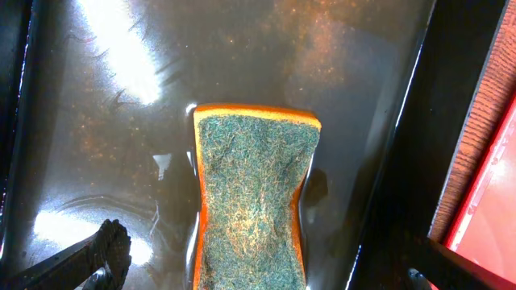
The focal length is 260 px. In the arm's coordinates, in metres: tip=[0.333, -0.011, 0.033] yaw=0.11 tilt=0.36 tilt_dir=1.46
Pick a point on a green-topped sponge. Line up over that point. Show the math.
Green-topped sponge: at (251, 200)
Going straight down, the gripper lands at: (254, 216)
Gap right in the picture ≈ -0.001 m
Gap up in the picture ≈ 0.007 m
Picture right, in the arm's axes = (cos(yaw), sin(yaw)) = (cos(0.11), sin(0.11)) = (0.994, 0.110)
Picture up, in the arm's axes = (-sin(yaw), cos(yaw)) = (-0.110, 0.994)
Move = gap right * picture right + gap up * picture up = -0.001 * (0.994, 0.110) + 0.007 * (-0.110, 0.994) = (-0.002, 0.007) m
Target = tip + move = (0.333, -0.011) + (-0.002, 0.007) = (0.331, -0.004) m
Distance to move = sqrt((-0.002)^2 + 0.007^2) = 0.007 m
Lined up before the move (within 0.02 m)? 0.007 < 0.02, so yes
